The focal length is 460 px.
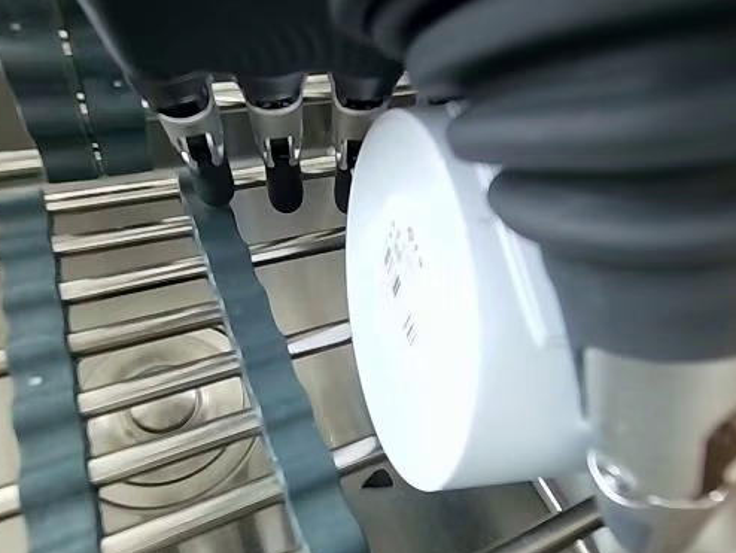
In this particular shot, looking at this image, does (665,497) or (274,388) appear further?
(274,388)

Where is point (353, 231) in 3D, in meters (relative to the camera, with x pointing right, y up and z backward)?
(-0.003, 0.010, -0.101)

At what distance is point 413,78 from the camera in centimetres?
6.3

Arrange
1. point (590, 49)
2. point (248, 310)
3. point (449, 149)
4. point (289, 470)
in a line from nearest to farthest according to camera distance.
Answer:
point (590, 49) < point (449, 149) < point (289, 470) < point (248, 310)

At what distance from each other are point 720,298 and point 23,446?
0.154 meters

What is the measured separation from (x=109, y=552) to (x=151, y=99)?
0.371ft

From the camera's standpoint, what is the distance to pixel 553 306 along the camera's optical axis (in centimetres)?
6.4

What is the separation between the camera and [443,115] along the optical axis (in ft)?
0.235

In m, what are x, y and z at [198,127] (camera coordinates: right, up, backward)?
(-0.047, 0.040, -0.128)

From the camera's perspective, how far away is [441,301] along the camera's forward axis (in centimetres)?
7.2

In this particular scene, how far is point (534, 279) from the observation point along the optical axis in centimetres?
6.4

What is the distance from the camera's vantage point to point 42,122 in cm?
12.4

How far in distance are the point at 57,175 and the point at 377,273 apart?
110 mm

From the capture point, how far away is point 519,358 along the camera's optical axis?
0.066 m

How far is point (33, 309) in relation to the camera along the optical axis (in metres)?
0.142

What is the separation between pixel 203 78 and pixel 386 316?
73 millimetres

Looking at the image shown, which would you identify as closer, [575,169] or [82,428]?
[575,169]

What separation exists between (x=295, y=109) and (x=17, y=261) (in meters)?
0.106

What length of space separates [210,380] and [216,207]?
0.059 metres

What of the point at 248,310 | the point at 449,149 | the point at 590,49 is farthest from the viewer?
the point at 248,310

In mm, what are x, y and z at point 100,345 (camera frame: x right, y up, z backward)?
(-85, -22, -142)

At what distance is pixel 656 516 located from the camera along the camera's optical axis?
68mm
